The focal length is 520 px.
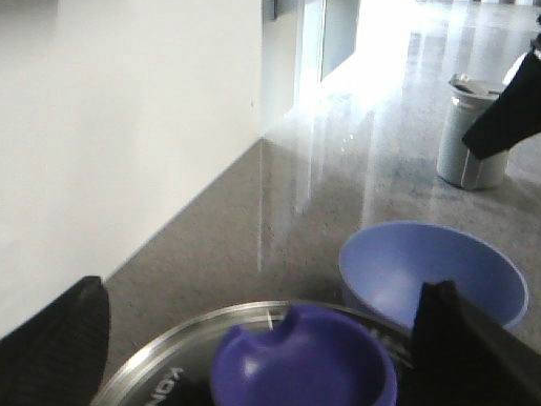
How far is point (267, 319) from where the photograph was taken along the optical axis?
25.9 cm

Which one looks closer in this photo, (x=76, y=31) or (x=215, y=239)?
(x=76, y=31)

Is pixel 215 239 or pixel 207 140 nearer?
pixel 215 239

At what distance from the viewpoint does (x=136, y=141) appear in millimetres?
510

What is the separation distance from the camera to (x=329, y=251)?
1.845ft

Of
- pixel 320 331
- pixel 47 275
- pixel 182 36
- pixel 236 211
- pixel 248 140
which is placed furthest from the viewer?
pixel 248 140

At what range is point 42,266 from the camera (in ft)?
1.394

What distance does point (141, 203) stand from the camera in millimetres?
542

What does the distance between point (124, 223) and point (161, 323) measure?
4.52 inches

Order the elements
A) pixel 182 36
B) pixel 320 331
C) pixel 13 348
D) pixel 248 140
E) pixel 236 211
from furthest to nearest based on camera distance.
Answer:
1. pixel 248 140
2. pixel 236 211
3. pixel 182 36
4. pixel 320 331
5. pixel 13 348

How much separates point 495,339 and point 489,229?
0.568 meters

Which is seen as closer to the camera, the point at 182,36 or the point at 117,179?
the point at 117,179

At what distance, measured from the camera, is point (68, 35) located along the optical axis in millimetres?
396

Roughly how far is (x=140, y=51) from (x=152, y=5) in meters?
0.046

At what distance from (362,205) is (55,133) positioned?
382 mm

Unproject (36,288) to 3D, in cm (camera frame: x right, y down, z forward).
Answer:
(-18.9, 6.8, 42.4)

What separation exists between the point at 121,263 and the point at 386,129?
1.714 ft

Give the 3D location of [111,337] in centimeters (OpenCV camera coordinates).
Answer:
(-13.3, 11.2, 44.5)

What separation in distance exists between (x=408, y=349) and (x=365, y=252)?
226mm

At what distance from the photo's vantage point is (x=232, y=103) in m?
0.706

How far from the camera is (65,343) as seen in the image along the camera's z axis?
0.088m

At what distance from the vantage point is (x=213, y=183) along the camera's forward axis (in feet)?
2.249

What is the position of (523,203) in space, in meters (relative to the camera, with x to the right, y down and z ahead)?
(0.323, 0.000, 0.671)
